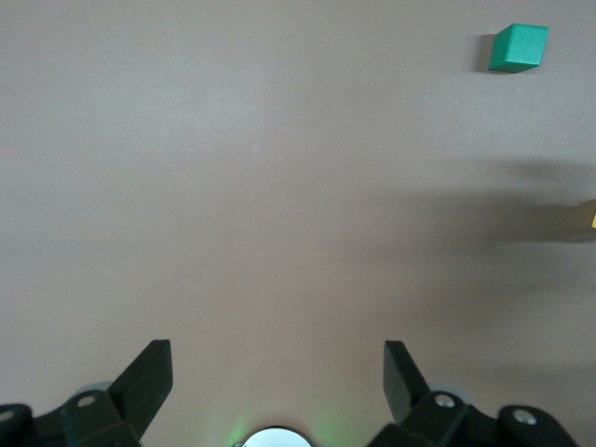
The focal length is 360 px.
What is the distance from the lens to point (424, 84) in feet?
1.81

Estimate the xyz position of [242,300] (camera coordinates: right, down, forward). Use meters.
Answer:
(-0.103, 0.130, 0.642)

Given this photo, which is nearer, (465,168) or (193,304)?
(465,168)

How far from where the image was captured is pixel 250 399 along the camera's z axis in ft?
2.25

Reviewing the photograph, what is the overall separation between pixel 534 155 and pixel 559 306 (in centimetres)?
26.9

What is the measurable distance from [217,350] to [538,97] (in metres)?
0.68

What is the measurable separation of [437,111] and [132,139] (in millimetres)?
490

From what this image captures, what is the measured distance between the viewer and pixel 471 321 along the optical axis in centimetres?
63.1

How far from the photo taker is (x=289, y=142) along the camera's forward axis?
1.900ft

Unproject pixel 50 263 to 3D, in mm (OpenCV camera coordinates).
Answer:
(-449, 64, 643)

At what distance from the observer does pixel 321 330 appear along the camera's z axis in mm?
647

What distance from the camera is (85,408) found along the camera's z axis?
0.345 feet

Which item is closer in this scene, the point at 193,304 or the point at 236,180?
the point at 236,180

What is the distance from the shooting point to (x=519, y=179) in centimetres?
57.6

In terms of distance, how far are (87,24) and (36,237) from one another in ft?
1.20

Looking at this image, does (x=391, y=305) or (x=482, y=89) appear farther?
(x=391, y=305)

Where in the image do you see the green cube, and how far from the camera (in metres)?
(519,47), 0.489 metres

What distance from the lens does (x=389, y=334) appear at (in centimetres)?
64.4
